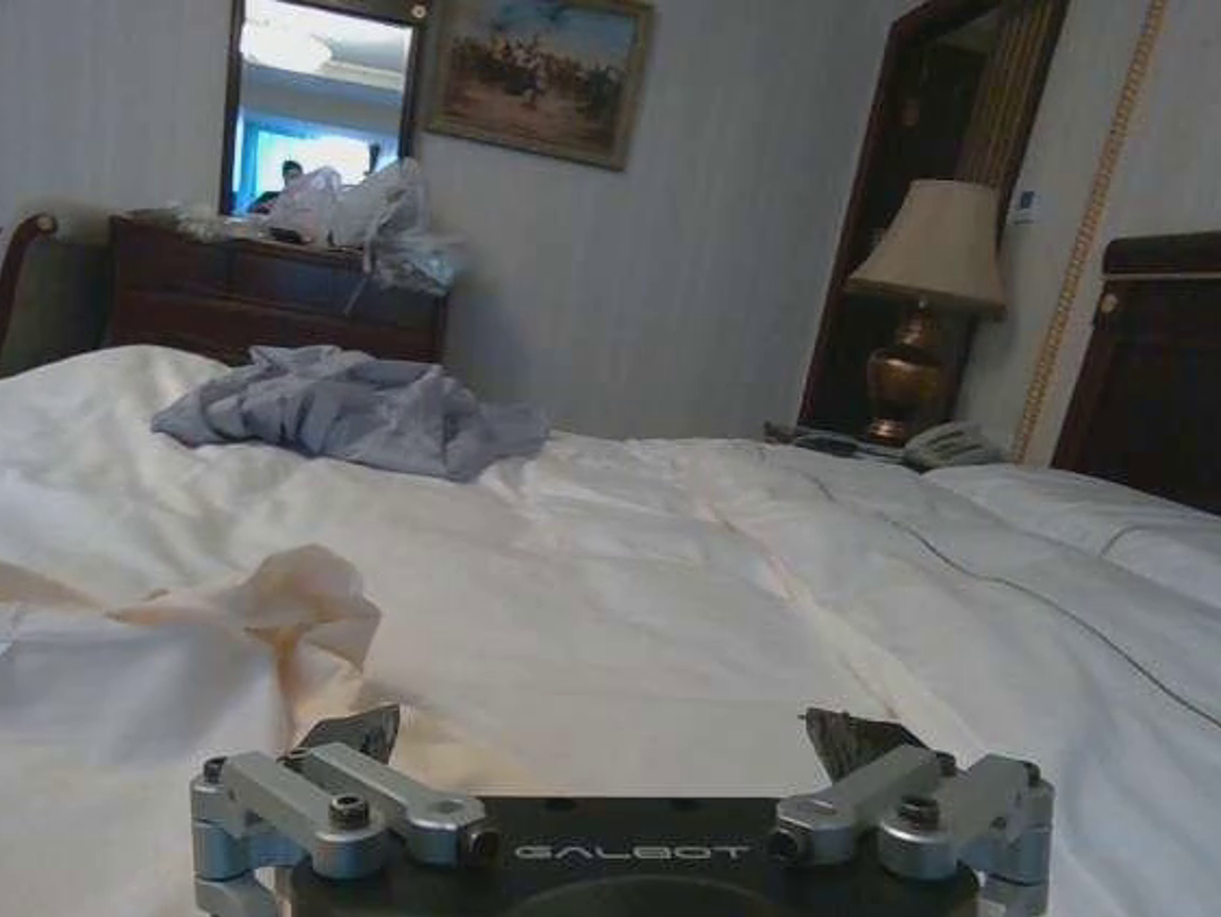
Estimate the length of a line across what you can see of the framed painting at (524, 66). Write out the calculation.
Physical size ≈ 78.9 cm
Endpoints: (440, 51), (639, 87)
Size in the image = √((639 − 440)² + (87 − 51)²) = 202 px
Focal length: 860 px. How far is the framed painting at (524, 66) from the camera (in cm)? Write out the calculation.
Depth = focal length × physical size ÷ size in the image = 860 × 78.9 ÷ 202 = 335.9 cm
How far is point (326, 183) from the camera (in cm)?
311.2
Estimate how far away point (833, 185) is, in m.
3.545
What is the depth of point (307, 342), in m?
3.024
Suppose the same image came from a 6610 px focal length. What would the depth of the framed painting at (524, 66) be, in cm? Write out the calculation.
Depth = focal length × physical size ÷ size in the image = 6610 × 78.9 ÷ 202 = 2581.8 cm
